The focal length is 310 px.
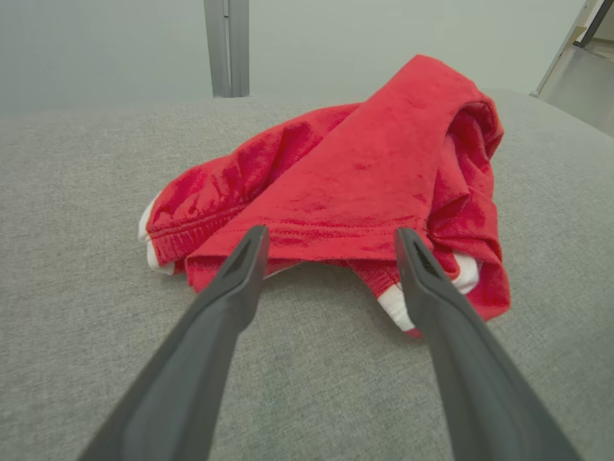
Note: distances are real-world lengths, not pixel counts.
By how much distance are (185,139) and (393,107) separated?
188 millimetres

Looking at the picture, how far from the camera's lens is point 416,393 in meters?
0.15

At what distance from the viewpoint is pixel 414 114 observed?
0.523 feet

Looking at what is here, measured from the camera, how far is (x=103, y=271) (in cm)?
17.5

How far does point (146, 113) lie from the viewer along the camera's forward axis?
31.3cm

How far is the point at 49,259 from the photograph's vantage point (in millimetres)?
176

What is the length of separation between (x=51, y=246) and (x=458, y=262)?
223 mm

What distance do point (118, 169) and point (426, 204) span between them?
0.718ft

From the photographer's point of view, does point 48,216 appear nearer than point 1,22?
Yes

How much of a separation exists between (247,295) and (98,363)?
0.352 feet

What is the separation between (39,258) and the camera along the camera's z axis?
17.6 cm

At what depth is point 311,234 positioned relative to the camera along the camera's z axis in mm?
150

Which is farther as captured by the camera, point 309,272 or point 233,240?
point 309,272

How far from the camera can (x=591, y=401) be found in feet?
0.54

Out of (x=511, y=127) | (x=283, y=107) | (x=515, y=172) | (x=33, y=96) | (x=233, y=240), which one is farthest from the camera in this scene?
(x=33, y=96)

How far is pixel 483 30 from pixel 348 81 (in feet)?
1.27

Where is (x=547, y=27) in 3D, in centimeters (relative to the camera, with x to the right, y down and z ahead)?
(67.7, -57.2, 80.8)

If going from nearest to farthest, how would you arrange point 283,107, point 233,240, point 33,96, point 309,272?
point 233,240
point 309,272
point 283,107
point 33,96

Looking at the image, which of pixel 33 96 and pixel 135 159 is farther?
pixel 33 96

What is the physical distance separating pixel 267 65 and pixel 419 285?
2.157ft

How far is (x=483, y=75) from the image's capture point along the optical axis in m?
0.85

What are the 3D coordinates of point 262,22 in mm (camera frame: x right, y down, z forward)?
(-83, -387, 568)

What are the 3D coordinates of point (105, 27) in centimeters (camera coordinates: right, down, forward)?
(-32.2, -32.5, 49.0)
